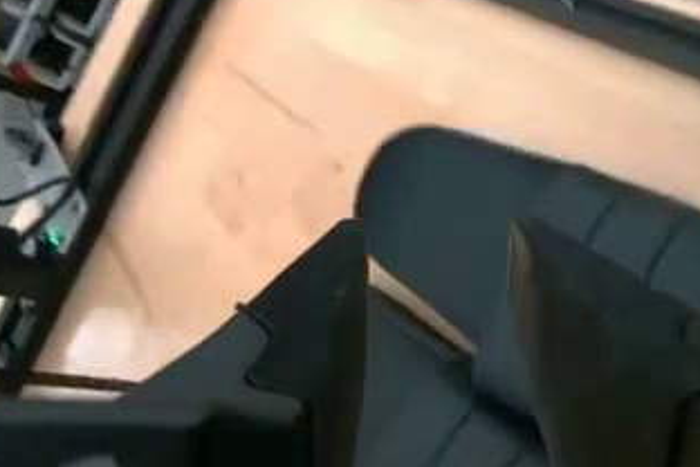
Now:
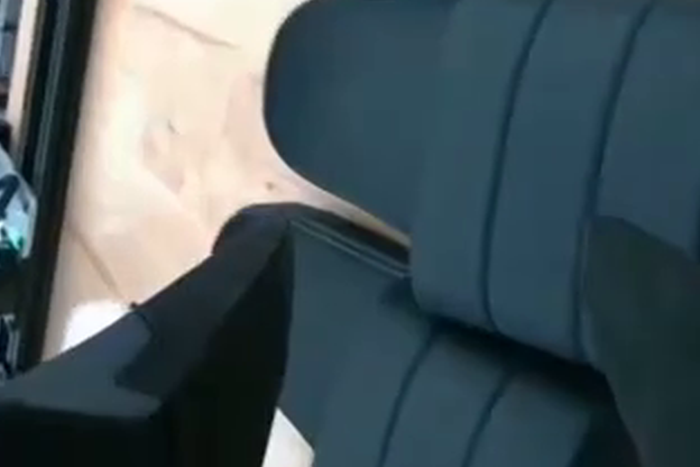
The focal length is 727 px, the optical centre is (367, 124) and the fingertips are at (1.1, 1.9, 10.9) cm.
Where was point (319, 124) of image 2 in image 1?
[401, 224]
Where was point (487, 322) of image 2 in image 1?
[525, 407]
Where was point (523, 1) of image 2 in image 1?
[598, 193]
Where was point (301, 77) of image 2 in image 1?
[395, 184]
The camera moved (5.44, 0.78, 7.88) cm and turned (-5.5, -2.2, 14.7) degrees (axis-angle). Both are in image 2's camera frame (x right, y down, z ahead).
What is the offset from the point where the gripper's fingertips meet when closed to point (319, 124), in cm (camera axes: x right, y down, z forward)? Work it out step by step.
Same point in image 1: (401, 224)
Lens distortion: small
Without the rotation = (401, 224) rotated by (5.5, 2.2, -14.7) degrees = (444, 139)
Parallax in x = 444 - 319 = 125 px
Pixels from centre = 444 - 367 = 77 px
Depth = (focal length · move right - pixels from centre · move ahead) / parallax = (727 · 5.44 - 77 · 7.88) / 125 = (3954.88 - 606.76) / 125 = 3348.12 / 125 = 26.8 cm
Right of the camera = (x - centre x) · depth / focal length = (319 - 367) · 26.8 / 727 = -1.8 cm
Down from the camera = (y - centre y) · depth / focal length = (124 - 124) · 26.8 / 727 = 0.0 cm
From the fingertips = (right, down, depth) - fingertips = (-1.8, 0.0, 26.8) - (1.1, 1.9, 10.9) = (-2.9, -1.9, 15.9) cm
Between the fingers? no
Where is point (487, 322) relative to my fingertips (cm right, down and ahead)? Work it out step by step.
Same point in image 1: (525, 407)
Lens distortion: small
Without the rotation = (525, 407) rotated by (5.5, 2.2, -14.7) degrees = (606, 281)
Parallax in x = 606 - 487 = 119 px
Pixels from centre = 606 - 367 = 239 px
Depth = (focal length · move right - pixels from centre · move ahead) / parallax = (727 · 5.44 - 239 · 7.88) / 119 = (3954.88 - 1883.32) / 119 = 2071.56 / 119 = 17.4 cm
Right of the camera = (x - centre x) · depth / focal length = (487 - 367) · 17.4 / 727 = 2.9 cm
Down from the camera = (y - centre y) · depth / focal length = (322 - 124) · 17.4 / 727 = 4.7 cm
From the fingertips = (right, down, depth) - fingertips = (2.9, 4.7, 17.4) - (1.1, 1.9, 10.9) = (1.8, 2.8, 6.5) cm
Between the fingers? no
